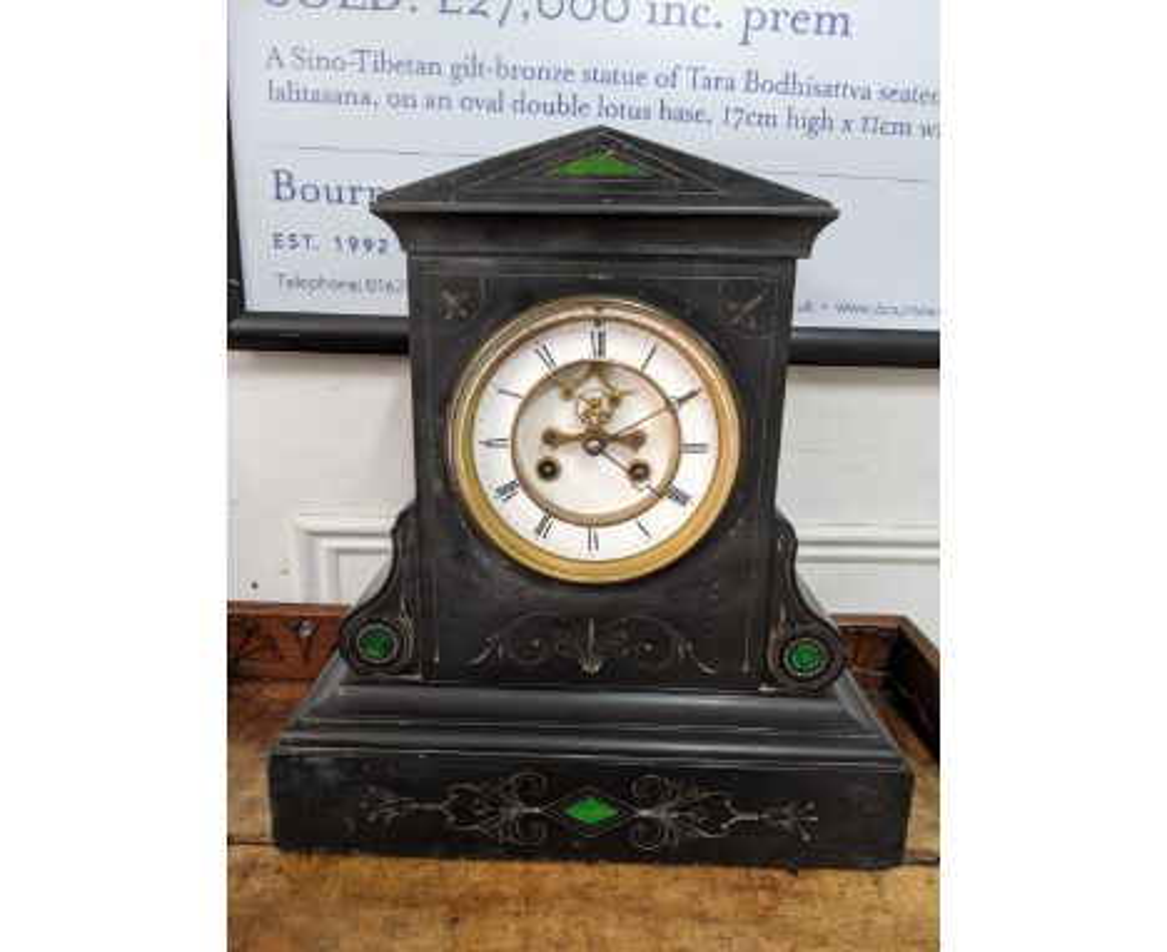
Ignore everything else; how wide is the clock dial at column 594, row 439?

17.0 cm

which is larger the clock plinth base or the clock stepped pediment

the clock plinth base

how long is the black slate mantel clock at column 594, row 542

43.1 cm

